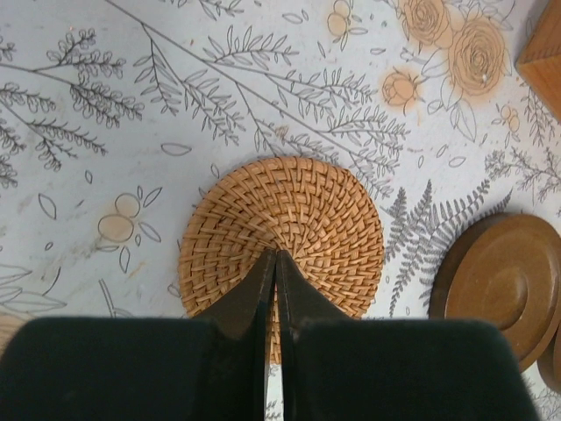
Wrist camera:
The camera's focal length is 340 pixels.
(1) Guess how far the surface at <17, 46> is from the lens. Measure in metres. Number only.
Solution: 0.113
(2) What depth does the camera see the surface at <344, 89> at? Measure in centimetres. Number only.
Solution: 15.9
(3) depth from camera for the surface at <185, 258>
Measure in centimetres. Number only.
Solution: 13.9
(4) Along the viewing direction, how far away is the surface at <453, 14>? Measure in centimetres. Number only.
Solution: 17.5
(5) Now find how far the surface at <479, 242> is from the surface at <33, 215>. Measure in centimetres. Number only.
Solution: 21.3
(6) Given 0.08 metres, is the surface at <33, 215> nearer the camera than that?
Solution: No.
